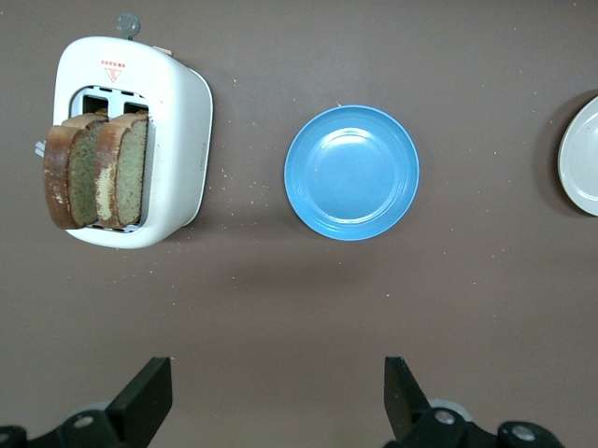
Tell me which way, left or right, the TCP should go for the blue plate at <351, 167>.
right
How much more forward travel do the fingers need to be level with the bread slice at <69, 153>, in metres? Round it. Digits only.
0.16
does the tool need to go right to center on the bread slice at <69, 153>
No
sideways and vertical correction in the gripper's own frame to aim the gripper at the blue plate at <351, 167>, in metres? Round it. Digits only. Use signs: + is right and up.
[0.08, 0.12]
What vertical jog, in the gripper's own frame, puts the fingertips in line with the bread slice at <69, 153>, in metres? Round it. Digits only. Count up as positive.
0.11
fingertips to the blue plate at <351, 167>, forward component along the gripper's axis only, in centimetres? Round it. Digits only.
40
